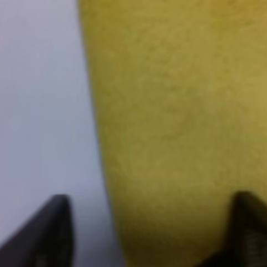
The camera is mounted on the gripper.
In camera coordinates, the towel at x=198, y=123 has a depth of 10 cm.
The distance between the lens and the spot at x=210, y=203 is 11 cm.
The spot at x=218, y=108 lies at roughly 10 cm from the camera.
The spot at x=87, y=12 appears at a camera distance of 10 cm.
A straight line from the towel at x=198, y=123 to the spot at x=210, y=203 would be 3 cm long.
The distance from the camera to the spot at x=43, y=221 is 10 cm.
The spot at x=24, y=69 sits 10 cm from the camera.
